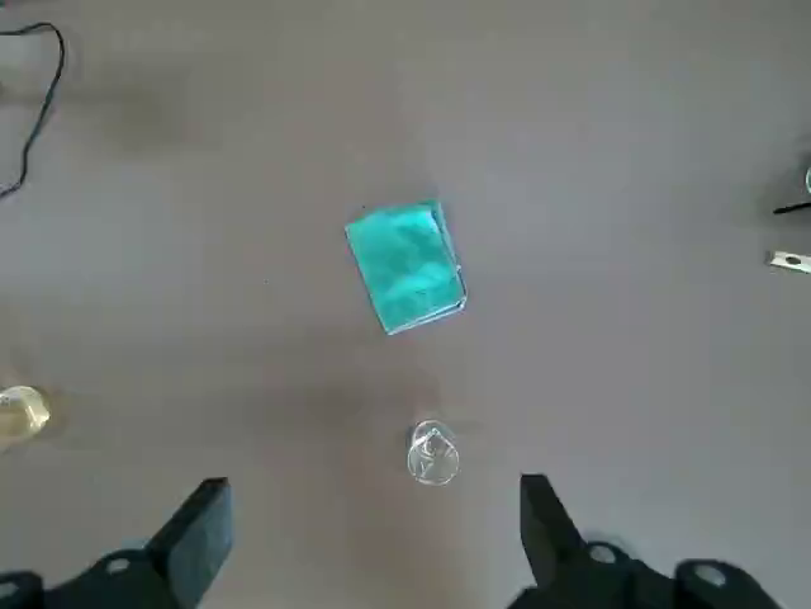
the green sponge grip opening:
11.7 cm.
